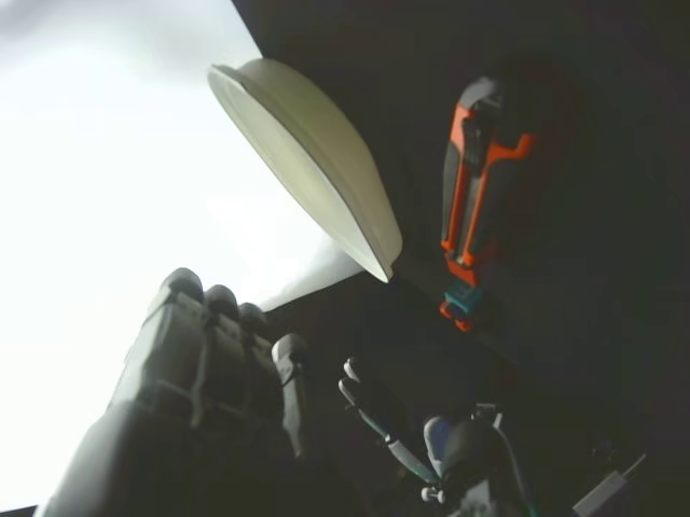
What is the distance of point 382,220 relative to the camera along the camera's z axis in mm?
296

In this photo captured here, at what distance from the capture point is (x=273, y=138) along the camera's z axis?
1.217 ft
